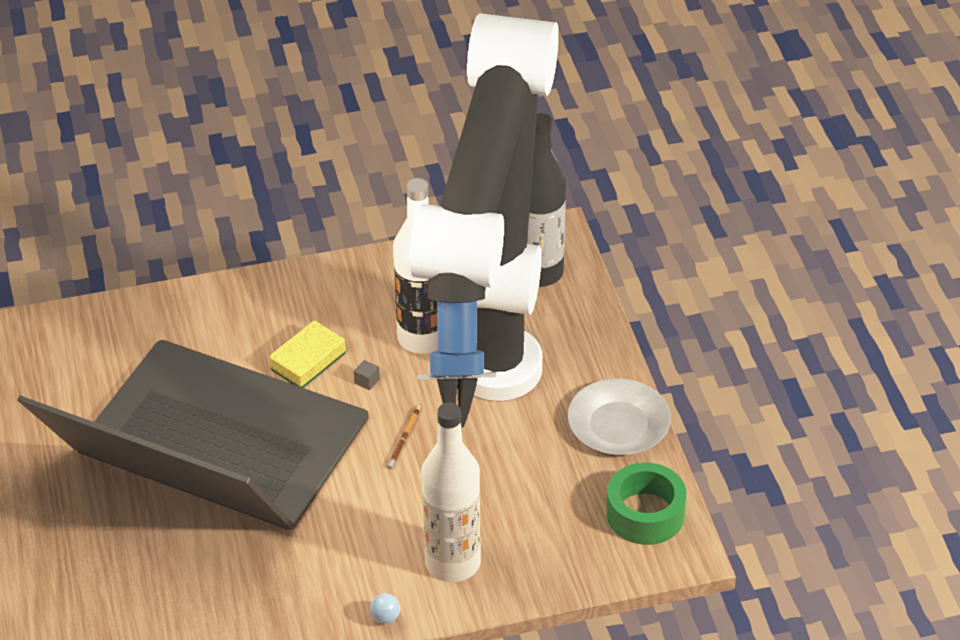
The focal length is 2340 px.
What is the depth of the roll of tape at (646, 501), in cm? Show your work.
Real span: about 11.8 cm
Endpoints: (644, 544), (648, 462)
Apparent span = sqrt((648 - 644)^2 + (544 - 462)^2) = 82 px
Distance from the camera = focal length * real span / apparent span = 2340 * 11.8 / 82 = 336.7 cm
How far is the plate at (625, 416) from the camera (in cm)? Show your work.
Real span: about 14.6 cm
Endpoints: (568, 416), (670, 416)
Apparent span = 670 - 568 = 102 px
Distance from the camera = focal length * real span / apparent span = 2340 * 14.6 / 102 = 334.9 cm
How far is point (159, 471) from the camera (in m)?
3.22
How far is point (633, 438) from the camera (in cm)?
335.1
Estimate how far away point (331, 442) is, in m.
3.34
